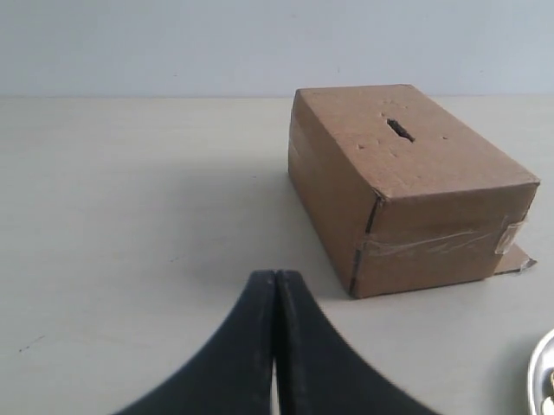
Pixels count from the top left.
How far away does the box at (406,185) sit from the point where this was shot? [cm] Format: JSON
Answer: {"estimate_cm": 29.4}
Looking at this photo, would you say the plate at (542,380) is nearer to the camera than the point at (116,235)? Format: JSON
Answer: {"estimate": true}
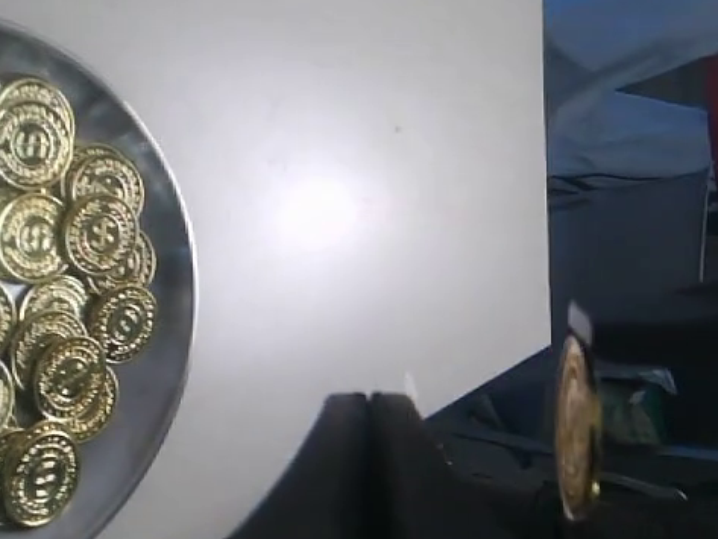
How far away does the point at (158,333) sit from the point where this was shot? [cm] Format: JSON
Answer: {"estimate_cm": 33.4}
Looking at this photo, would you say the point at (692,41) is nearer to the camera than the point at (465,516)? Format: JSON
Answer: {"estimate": false}
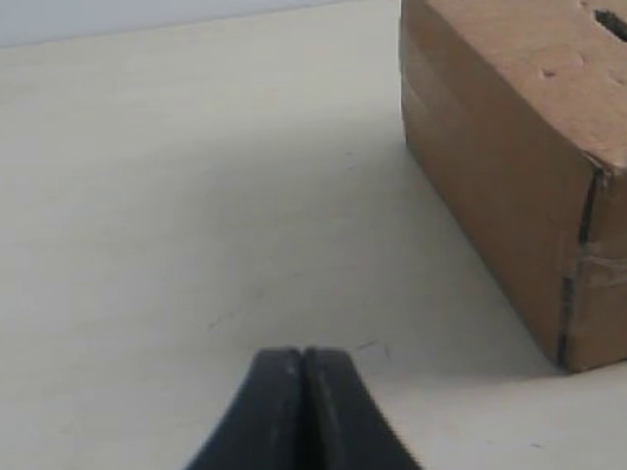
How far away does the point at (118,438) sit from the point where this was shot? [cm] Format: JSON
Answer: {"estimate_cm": 33.1}
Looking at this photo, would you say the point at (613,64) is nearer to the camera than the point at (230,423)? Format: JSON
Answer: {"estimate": false}
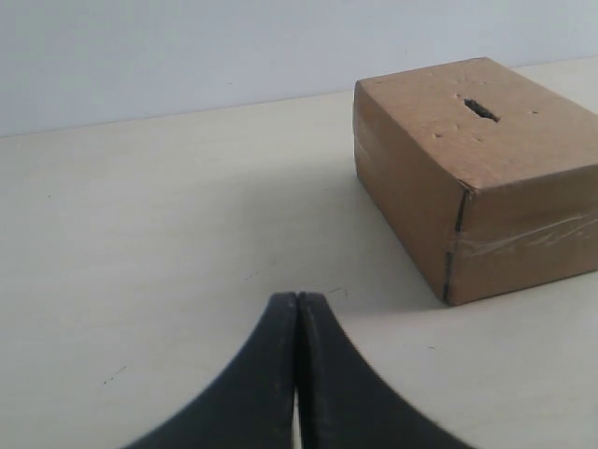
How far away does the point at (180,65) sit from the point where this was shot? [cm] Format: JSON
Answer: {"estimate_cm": 62.4}
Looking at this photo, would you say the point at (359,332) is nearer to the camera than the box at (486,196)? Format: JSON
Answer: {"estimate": false}
